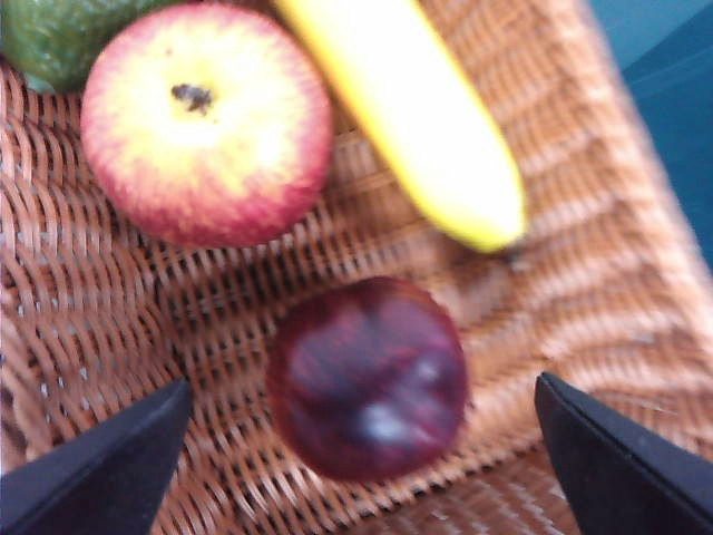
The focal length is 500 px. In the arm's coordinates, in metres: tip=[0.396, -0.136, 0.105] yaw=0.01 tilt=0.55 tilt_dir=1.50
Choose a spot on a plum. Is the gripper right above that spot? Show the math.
Plum: pixel (368, 378)
Going straight down, the gripper lands at: (368, 389)
Offset right in the image ≈ 0.000 m
Offset up in the image ≈ 0.002 m
Image right, in the arm's axes = (cos(yaw), sin(yaw)) = (cos(0.01), sin(0.01)) = (1.000, 0.010)
Image up, in the arm's axes = (-sin(yaw), cos(yaw)) = (-0.010, 1.000)
Move = offset right * image right + offset up * image up = 0.000 * (1.000, 0.010) + 0.002 * (-0.010, 1.000) = (0.000, 0.002) m
New position = tip + move = (0.396, -0.136) + (0.000, 0.002) = (0.396, -0.134) m
Distance to move = sqrt(0.000^2 + 0.002^2) = 0.002 m
Lined up (within 0.02 m)? 0.002 < 0.02, so yes
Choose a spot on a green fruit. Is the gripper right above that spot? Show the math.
Green fruit: pixel (56, 33)
Going straight down, the gripper lands at: (368, 389)
Offset right in the image ≈ -0.091 m
Offset up in the image ≈ 0.103 m
Image right, in the arm's axes = (cos(yaw), sin(yaw)) = (cos(0.01), sin(0.01)) = (1.000, 0.010)
Image up, in the arm's axes = (-sin(yaw), cos(yaw)) = (-0.010, 1.000)
Move = offset right * image right + offset up * image up = -0.091 * (1.000, 0.010) + 0.103 * (-0.010, 1.000) = (-0.092, 0.102) m
New position = tip + move = (0.396, -0.136) + (-0.092, 0.102) = (0.304, -0.034) m
Distance to move = sqrt((-0.092)^2 + 0.102^2) = 0.137 m
Lined up (within 0.02 m)? 0.137 >= 0.02, so no
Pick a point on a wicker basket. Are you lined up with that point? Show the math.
Wicker basket: pixel (579, 280)
Going straight down, the gripper lands at: (368, 389)
Offset right in the image ≈ 0.073 m
Offset up in the image ≈ 0.033 m
Image right, in the arm's axes = (cos(yaw), sin(yaw)) = (cos(0.01), sin(0.01)) = (1.000, 0.010)
Image up, in the arm's axes = (-sin(yaw), cos(yaw)) = (-0.010, 1.000)
Move = offset right * image right + offset up * image up = 0.073 * (1.000, 0.010) + 0.033 * (-0.010, 1.000) = (0.073, 0.034) m
New position = tip + move = (0.396, -0.136) + (0.073, 0.034) = (0.469, -0.102) m
Distance to move = sqrt(0.073^2 + 0.034^2) = 0.081 m
Lined up (within 0.02 m)? 0.081 >= 0.02, so no
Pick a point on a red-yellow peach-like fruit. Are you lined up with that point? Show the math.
Red-yellow peach-like fruit: pixel (206, 122)
Going straight down, the gripper lands at: (368, 389)
Offset right in the image ≈ -0.040 m
Offset up in the image ≈ 0.065 m
Image right, in the arm's axes = (cos(yaw), sin(yaw)) = (cos(0.01), sin(0.01)) = (1.000, 0.010)
Image up, in the arm's axes = (-sin(yaw), cos(yaw)) = (-0.010, 1.000)
Move = offset right * image right + offset up * image up = -0.040 * (1.000, 0.010) + 0.065 * (-0.010, 1.000) = (-0.041, 0.065) m
New position = tip + move = (0.396, -0.136) + (-0.041, 0.065) = (0.355, -0.071) m
Distance to move = sqrt((-0.041)^2 + 0.065^2) = 0.077 m
Lined up (within 0.02 m)? 0.077 >= 0.02, so no
